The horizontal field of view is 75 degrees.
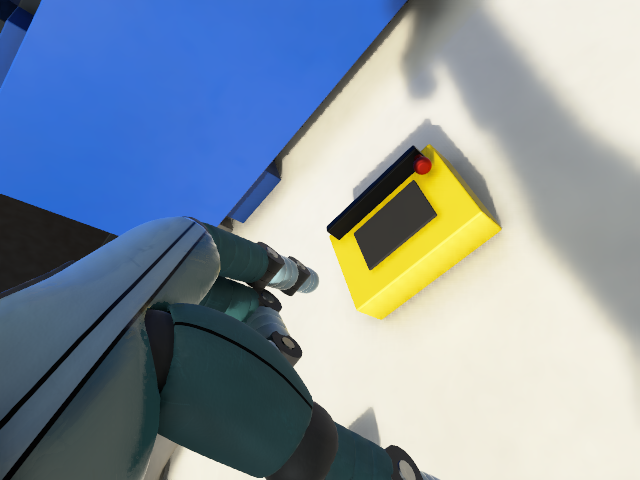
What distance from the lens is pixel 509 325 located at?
31.5 centimetres

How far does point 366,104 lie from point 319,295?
0.26 meters

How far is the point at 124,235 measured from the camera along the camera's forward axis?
102mm

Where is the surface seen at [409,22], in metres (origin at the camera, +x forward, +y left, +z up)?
(0.545, -0.118, 0.286)

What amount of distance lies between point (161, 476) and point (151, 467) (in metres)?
0.02

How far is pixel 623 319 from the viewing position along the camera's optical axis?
0.872 feet

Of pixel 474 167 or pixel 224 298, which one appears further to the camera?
pixel 474 167

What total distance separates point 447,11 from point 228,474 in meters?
0.60

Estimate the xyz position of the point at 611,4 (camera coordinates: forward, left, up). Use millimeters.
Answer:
(350, -246, 199)

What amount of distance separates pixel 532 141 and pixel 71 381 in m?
0.38

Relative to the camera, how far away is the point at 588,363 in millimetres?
271

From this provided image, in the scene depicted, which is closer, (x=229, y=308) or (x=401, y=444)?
(x=229, y=308)

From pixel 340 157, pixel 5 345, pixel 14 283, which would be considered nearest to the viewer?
pixel 5 345

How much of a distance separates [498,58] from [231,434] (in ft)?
1.47

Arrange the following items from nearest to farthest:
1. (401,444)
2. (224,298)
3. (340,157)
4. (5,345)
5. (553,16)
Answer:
(5,345)
(224,298)
(401,444)
(553,16)
(340,157)

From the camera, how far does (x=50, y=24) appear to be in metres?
0.38

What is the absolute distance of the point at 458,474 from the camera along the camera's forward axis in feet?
0.99

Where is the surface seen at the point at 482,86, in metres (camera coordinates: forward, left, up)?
(0.418, -0.164, 0.155)

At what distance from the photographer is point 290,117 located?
51.4 cm

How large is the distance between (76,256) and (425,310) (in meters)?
2.51

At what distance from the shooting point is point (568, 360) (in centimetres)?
27.9

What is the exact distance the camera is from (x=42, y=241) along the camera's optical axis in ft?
7.55

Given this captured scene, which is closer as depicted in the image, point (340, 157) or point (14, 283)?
point (340, 157)
